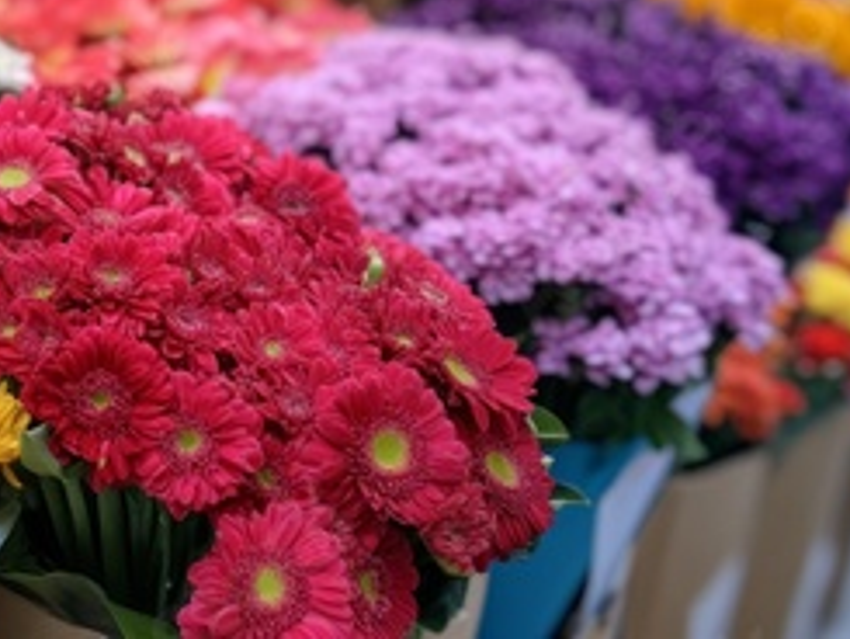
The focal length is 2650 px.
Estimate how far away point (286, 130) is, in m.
1.830
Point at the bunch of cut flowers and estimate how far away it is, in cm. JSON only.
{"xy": [539, 213], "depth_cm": 167.5}
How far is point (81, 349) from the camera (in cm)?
133.9
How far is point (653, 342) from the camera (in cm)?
166.4
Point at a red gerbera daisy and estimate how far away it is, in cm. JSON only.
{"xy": [393, 446], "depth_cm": 134.8}
